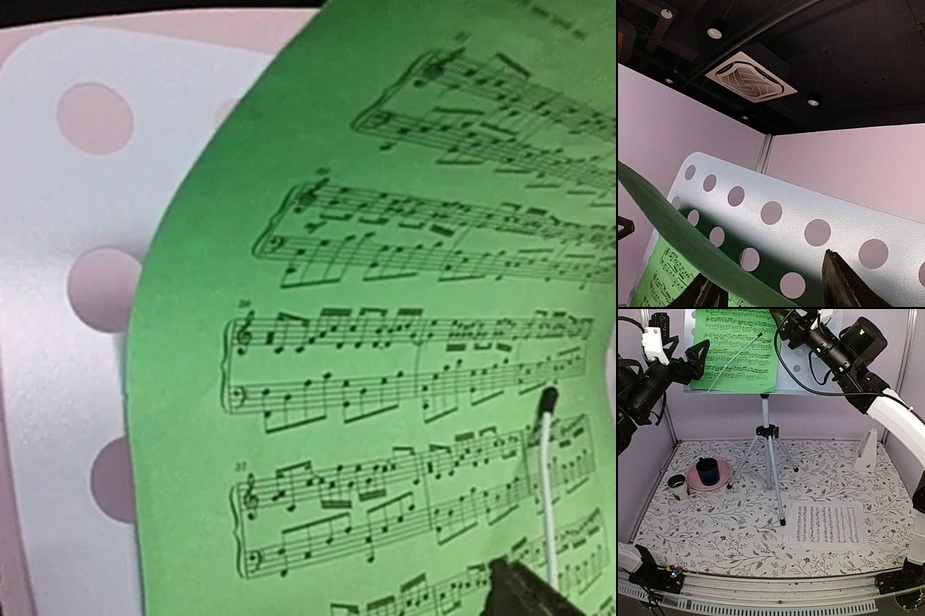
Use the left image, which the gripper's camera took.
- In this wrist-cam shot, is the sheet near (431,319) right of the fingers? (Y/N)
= Y
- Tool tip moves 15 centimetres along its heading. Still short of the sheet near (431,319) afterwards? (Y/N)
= N
